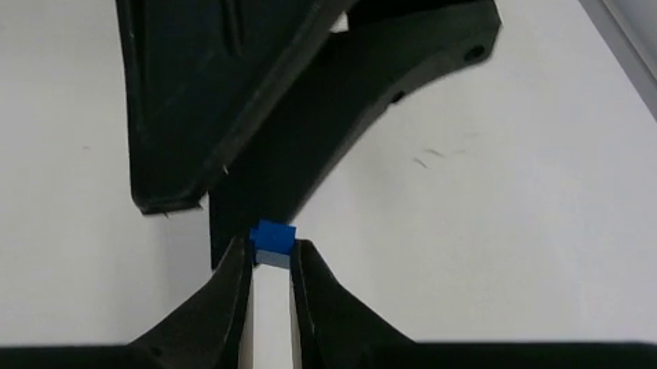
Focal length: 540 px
Operator: Determine the physical width of the dark blue lego.
Robot: 1.1 cm
